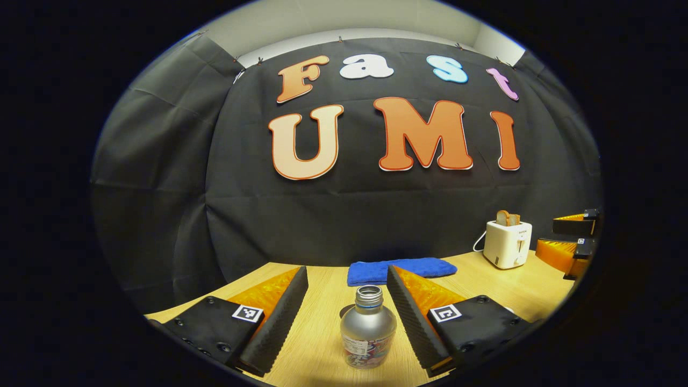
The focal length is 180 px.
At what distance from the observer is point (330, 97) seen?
1.909 feet

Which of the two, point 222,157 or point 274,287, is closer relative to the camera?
point 274,287

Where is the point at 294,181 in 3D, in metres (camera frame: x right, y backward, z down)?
(-0.179, -0.593, -0.063)

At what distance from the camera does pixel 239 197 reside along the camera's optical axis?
1.972ft

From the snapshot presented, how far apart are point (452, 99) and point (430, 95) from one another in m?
0.120

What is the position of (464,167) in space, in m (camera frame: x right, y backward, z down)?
(0.448, -0.526, -0.128)

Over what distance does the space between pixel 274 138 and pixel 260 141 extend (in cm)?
7.1

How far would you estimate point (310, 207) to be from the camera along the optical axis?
23.35 inches

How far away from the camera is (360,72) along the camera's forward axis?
559 millimetres

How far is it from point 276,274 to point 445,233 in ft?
2.147

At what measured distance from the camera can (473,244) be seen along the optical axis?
55.1 cm

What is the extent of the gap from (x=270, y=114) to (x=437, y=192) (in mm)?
751

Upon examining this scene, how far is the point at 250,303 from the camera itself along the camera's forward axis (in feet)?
0.256

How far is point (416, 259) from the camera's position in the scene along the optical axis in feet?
1.838

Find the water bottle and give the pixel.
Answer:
(368, 329)

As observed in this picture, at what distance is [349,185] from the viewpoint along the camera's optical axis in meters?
0.576

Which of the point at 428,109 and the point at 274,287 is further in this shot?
the point at 428,109

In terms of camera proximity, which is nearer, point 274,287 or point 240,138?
point 274,287
